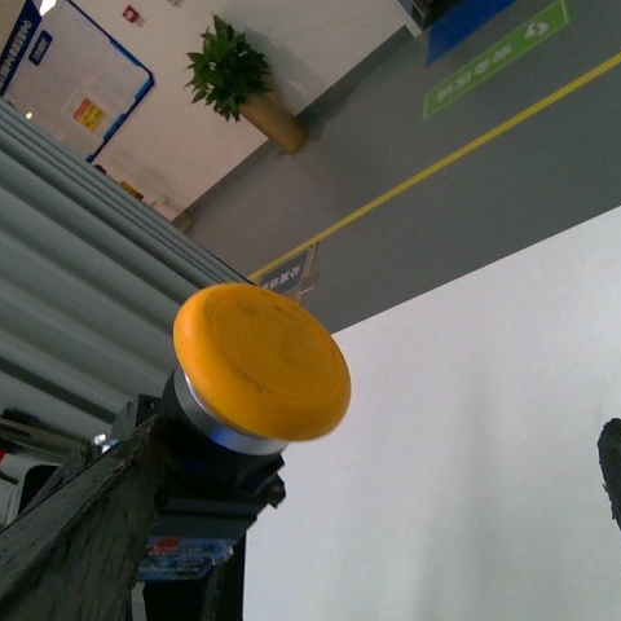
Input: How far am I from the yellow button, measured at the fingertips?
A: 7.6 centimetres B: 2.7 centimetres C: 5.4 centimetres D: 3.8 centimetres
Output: B
